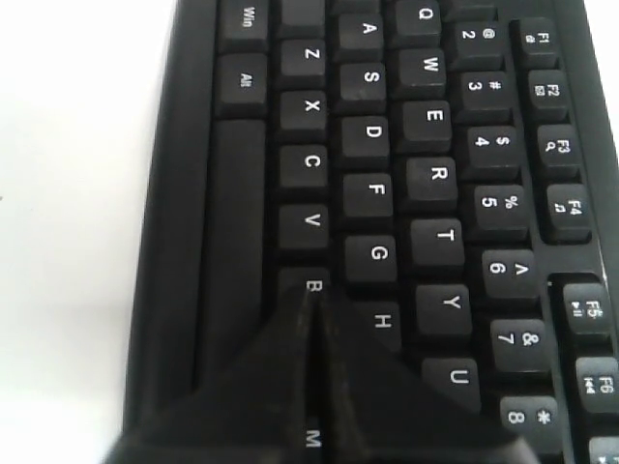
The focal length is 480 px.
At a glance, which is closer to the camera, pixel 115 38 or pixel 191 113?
pixel 191 113

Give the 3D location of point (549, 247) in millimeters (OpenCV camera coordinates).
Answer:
(68, 10, 136)

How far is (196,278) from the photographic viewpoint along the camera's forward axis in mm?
137

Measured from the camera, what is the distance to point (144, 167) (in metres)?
0.16

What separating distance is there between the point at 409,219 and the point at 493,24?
0.07 metres

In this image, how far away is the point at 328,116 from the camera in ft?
0.49

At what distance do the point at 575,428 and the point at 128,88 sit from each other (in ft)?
0.57

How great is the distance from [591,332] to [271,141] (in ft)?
0.34

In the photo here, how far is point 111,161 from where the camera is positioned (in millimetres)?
164

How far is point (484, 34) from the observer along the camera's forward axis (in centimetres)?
15.4

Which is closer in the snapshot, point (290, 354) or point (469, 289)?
point (290, 354)

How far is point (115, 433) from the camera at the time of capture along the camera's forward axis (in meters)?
0.14

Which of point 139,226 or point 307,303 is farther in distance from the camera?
point 139,226

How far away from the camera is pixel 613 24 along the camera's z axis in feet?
0.59

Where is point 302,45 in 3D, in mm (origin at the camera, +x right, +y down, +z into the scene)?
(-2, -54, 155)

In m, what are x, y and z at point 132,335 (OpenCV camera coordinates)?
(-0.052, 0.036, 0.140)

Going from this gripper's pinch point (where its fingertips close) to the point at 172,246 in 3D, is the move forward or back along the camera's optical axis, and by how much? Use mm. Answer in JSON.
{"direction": "forward", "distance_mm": 21}

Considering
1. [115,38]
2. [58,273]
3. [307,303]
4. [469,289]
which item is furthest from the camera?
[115,38]

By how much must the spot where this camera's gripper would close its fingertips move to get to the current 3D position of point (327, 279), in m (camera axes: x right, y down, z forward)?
(0.003, -0.015, 0.013)

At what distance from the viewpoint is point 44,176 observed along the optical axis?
0.16 metres

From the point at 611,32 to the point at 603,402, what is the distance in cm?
13.4

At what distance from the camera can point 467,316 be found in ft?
0.42

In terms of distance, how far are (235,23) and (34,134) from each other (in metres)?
0.08

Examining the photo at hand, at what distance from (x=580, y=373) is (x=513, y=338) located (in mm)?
18

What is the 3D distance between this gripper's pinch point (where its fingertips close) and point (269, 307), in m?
0.02

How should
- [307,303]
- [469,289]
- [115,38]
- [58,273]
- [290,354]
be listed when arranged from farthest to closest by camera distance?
[115,38], [58,273], [469,289], [307,303], [290,354]

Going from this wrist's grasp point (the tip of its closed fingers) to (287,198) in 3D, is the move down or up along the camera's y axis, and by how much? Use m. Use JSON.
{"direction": "up", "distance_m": 0.038}
